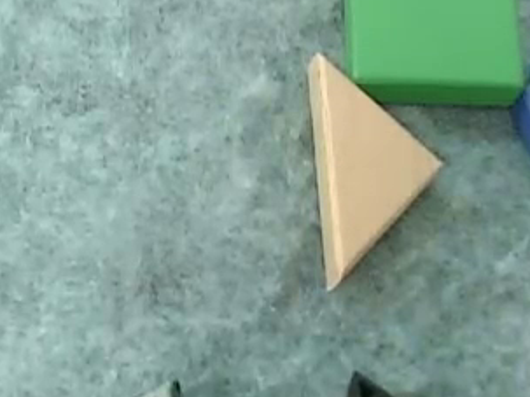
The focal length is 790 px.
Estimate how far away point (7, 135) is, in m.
0.157
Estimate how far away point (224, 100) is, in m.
0.163
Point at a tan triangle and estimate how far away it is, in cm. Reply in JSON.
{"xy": [373, 167], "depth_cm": 15.3}
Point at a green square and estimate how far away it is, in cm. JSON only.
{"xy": [432, 27], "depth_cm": 16.1}
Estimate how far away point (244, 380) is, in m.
0.150
